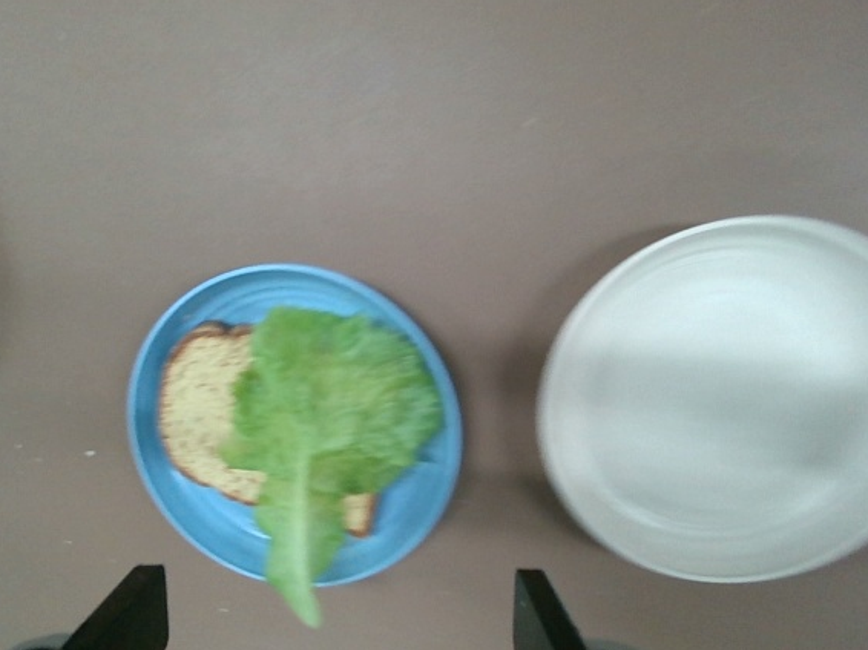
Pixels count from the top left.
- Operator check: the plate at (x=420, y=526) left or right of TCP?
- Right, judging by the image.
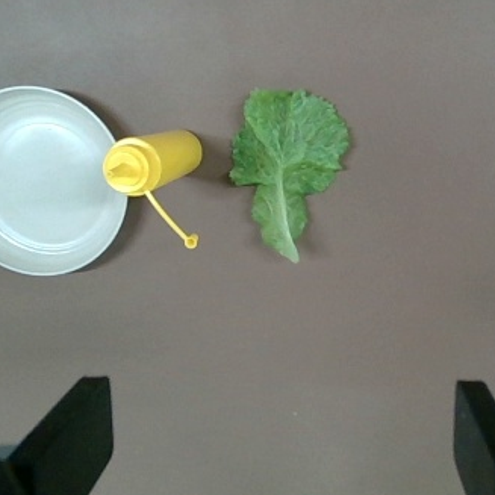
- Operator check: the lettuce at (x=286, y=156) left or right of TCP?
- Left, judging by the image.
